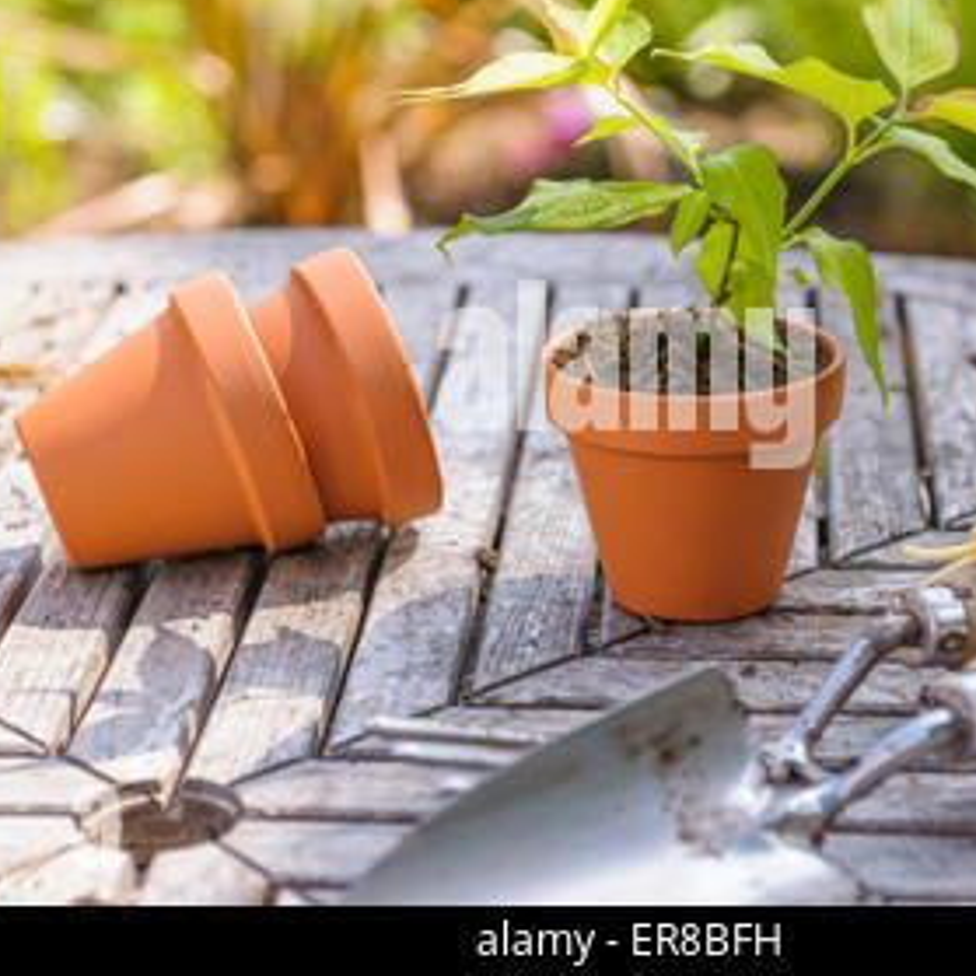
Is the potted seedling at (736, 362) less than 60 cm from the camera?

no

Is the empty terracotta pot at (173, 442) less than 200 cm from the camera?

yes

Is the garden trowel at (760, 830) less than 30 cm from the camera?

no

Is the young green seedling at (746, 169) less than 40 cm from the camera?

no

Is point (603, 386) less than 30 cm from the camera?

no

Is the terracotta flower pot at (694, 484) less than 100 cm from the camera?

yes

